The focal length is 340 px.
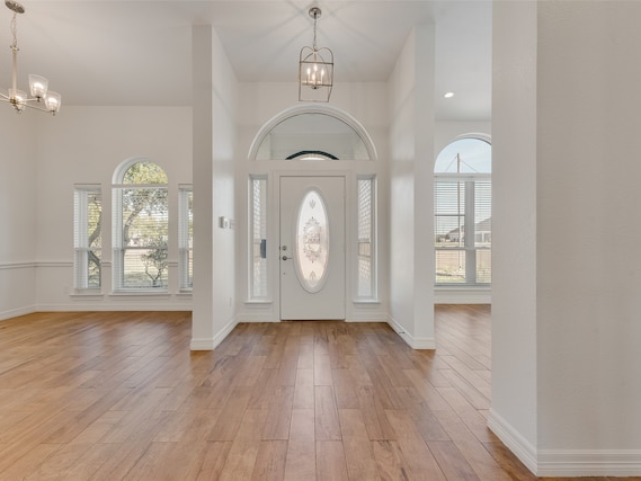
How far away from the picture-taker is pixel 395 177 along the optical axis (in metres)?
4.25

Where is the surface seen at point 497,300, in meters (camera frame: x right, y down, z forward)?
(0.98, 0.33, 1.91)

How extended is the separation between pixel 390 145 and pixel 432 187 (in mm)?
1352

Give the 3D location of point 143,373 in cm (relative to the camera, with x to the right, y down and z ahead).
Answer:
(-148, 111, 281)

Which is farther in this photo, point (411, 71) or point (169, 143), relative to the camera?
point (169, 143)

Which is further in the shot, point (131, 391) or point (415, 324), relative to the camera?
point (415, 324)

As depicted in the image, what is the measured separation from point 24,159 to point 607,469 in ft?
23.8

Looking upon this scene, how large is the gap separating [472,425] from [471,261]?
16.0ft

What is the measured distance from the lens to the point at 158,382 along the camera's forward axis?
262 centimetres

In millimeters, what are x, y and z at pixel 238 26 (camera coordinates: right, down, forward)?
(-841, -2180, 3447)

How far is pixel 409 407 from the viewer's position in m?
2.23

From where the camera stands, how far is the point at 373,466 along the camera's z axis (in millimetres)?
1608

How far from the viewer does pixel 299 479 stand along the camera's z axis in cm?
151

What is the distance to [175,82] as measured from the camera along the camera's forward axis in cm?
466

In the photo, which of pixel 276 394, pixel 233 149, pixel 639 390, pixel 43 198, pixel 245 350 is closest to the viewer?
pixel 639 390

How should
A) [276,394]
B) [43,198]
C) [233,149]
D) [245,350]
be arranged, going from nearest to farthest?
1. [276,394]
2. [245,350]
3. [233,149]
4. [43,198]

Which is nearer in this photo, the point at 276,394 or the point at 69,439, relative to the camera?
the point at 69,439

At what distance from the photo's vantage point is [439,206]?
649 centimetres

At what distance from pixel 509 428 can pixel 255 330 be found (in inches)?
120

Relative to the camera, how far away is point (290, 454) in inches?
66.9

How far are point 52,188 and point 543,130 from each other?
657 centimetres

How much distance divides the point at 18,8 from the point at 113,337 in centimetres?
342

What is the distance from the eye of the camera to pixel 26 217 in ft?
17.0
